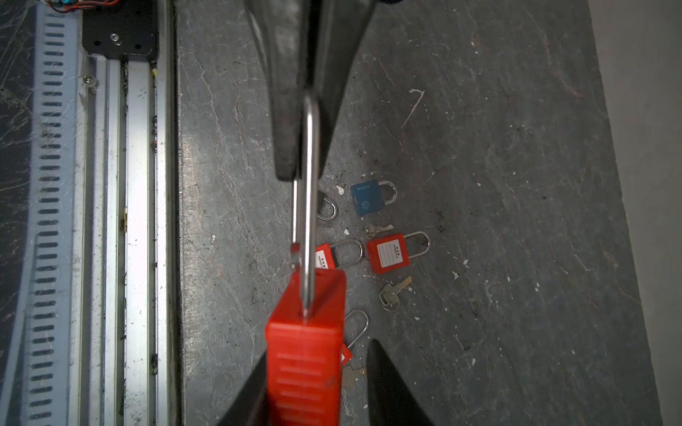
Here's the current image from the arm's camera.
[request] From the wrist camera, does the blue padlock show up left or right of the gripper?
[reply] For alignment with the blue padlock, the direction of travel is right.
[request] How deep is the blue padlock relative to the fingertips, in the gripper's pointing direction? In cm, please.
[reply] Moving straight along its axis, the tool tip reaches the level of the blue padlock after 22.2 cm.
